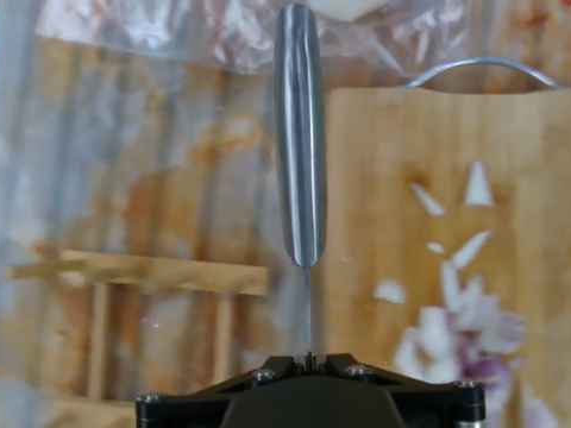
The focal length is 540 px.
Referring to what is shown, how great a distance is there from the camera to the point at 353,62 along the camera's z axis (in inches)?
16.52

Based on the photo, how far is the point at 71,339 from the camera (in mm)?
437

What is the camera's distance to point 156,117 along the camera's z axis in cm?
43.8

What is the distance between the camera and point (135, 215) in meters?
0.436

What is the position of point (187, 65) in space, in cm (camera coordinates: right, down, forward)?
(-7.8, -11.8, 43.8)

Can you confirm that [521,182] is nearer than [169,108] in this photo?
Yes

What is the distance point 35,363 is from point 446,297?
325mm

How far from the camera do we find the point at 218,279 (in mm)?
413

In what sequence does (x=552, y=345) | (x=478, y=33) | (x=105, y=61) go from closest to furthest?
(x=552, y=345), (x=478, y=33), (x=105, y=61)

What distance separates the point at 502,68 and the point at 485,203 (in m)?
0.110

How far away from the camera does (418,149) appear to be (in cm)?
39.9

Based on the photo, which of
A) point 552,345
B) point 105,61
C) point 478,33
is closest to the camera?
point 552,345

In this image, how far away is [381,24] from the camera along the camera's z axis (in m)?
0.420

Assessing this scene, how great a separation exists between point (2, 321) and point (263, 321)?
0.687 feet

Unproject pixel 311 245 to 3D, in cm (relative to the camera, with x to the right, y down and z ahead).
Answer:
(0.8, 1.0, 16.1)

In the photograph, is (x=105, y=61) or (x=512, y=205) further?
(x=105, y=61)

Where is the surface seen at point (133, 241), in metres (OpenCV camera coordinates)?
(-0.120, 0.022, 0.435)

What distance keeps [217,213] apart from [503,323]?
0.753 ft

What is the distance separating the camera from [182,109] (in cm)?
43.7

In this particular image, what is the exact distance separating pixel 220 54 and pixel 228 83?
24mm

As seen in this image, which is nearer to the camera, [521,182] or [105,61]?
[521,182]

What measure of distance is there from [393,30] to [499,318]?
0.232 metres

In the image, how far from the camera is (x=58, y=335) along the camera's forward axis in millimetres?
438
